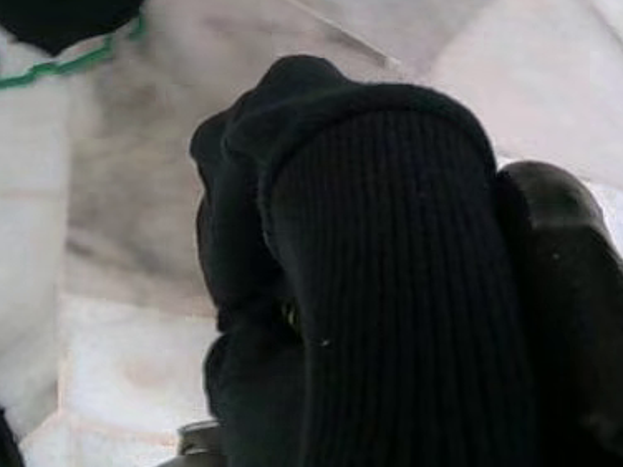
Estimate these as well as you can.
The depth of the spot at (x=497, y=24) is 25.6 inches.
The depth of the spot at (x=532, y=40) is 25.5 inches.
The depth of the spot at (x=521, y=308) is 2.4 inches.
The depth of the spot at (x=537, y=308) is 2.4 inches.
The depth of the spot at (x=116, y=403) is 25.8 inches.
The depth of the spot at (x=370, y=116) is 2.8 inches.
